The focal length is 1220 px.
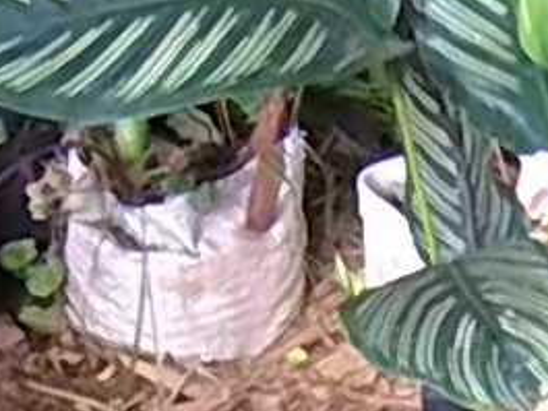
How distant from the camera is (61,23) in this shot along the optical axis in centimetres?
62.2

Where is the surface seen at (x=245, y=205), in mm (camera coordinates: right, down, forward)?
(-37, 0, 1559)

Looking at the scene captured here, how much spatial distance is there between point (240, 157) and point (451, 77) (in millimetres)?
905

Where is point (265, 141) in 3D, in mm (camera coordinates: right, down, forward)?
(-11, -84, 1597)

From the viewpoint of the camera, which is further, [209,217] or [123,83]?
[209,217]

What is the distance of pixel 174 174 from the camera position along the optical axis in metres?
1.532

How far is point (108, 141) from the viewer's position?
1574mm

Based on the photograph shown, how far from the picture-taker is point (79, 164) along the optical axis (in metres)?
1.526

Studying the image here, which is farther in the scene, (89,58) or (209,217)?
(209,217)

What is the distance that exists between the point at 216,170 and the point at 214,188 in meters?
0.025

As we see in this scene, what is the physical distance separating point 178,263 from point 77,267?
6.43 inches

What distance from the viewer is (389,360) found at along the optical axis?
64.9 centimetres

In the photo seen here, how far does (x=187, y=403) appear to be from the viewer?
150.2cm

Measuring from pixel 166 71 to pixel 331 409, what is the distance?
38.21 inches

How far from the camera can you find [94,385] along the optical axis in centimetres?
154.9

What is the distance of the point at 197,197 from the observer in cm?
153.6

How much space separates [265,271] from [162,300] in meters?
0.148

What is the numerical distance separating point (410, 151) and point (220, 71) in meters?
0.184

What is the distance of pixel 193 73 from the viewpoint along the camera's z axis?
600mm

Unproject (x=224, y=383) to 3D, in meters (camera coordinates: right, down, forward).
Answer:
(-0.064, 0.228, 1.554)

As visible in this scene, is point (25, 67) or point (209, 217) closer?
point (25, 67)
